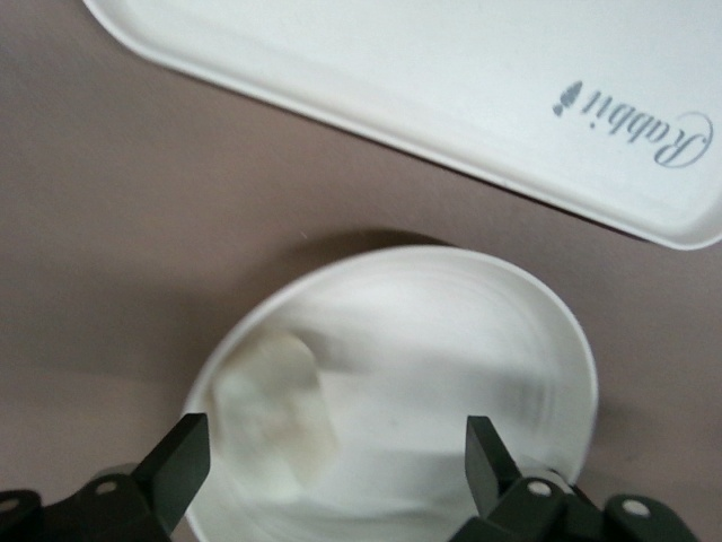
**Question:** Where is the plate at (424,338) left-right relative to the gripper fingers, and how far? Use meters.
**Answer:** From here, 0.039 m right.

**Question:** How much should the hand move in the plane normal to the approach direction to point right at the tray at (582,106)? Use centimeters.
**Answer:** The gripper should go 10.5 cm right and 13.3 cm up.

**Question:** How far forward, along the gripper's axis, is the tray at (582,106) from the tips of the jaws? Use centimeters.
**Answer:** The tray at (582,106): 3.7 cm.

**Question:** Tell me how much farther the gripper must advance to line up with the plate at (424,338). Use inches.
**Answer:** 1.8 in forward.

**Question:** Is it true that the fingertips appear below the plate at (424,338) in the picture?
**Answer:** Yes.

